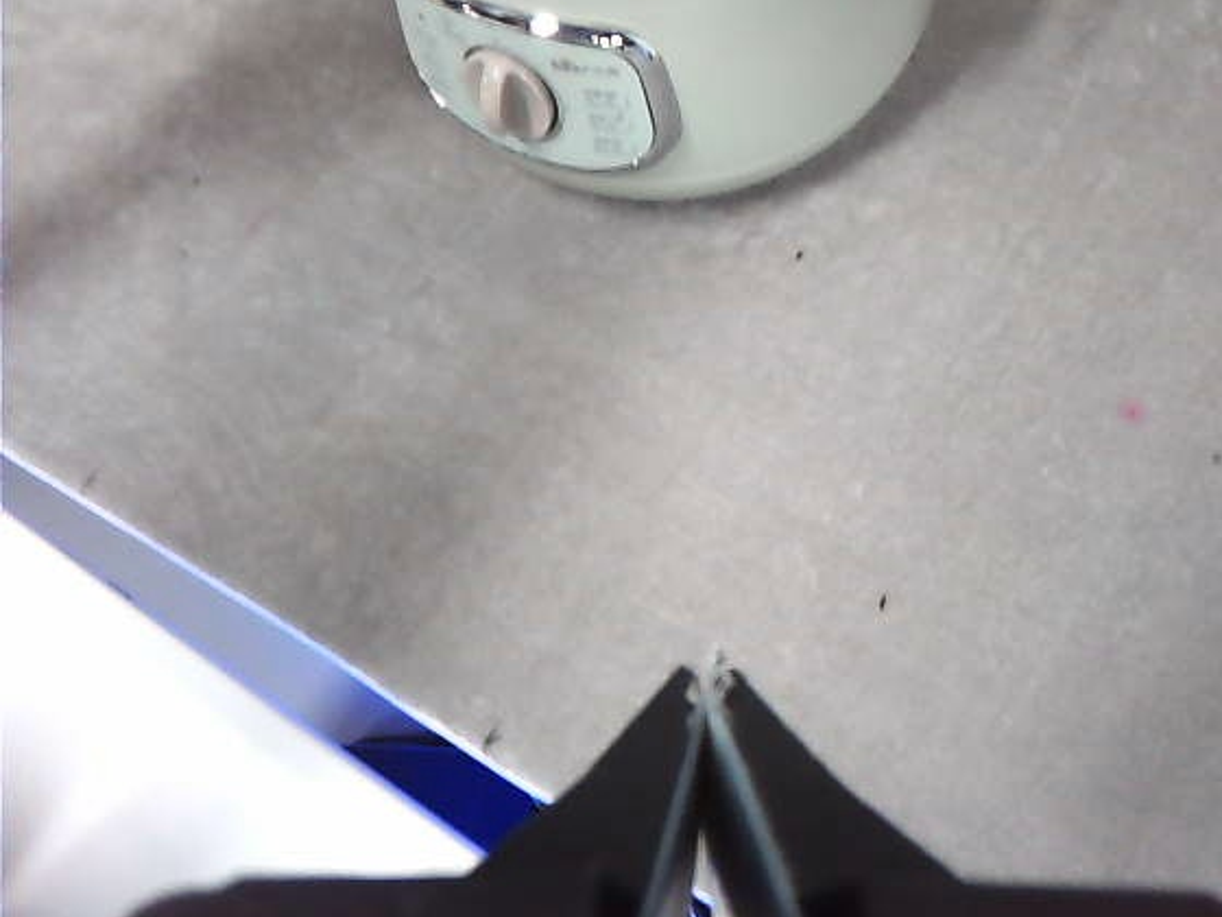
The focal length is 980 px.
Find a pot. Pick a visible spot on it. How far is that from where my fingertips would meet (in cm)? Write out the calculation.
Where the fingertips would meet: pixel (714, 688), depth ≈ 13.4 cm
Pot: pixel (675, 77), depth ≈ 36.8 cm
Forward = object depth - fingertip depth = 36.8 - 13.4 = 23.4 cm
Right of the fingertips ≈ -1.5 cm
Down from the fingertips ≈ -18.3 cm
Total distance = sqrt(forward^2 + right^2 + down^2) = sqrt(23.4^2 + (-1.5)^2 + (-18.3)^2) = 29.7 cm
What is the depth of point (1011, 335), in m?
0.425
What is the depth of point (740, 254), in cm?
44.9
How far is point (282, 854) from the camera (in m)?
0.373
